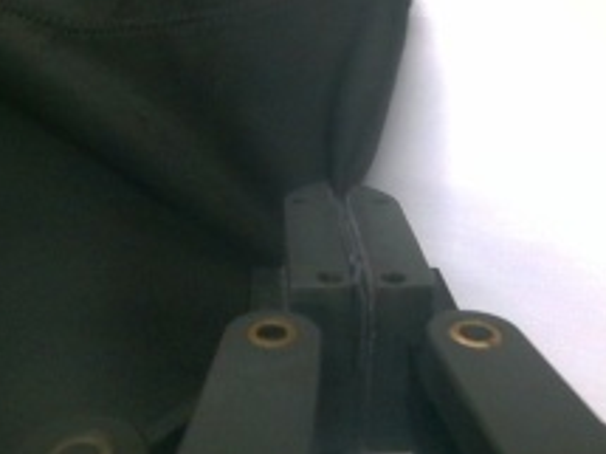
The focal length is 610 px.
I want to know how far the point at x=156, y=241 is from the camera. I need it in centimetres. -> about 13.7 cm
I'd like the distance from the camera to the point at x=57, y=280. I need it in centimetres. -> about 13.4 cm
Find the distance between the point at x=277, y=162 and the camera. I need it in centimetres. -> about 13.3 cm
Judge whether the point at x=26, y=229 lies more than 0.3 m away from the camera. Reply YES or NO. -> NO
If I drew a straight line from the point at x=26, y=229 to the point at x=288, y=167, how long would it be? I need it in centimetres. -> about 6.5 cm
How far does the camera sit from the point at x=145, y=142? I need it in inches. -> about 5.5 in
